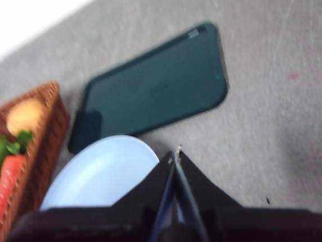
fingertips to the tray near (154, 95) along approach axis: 25 cm
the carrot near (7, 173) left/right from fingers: 24 cm left
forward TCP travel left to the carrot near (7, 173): 20 cm
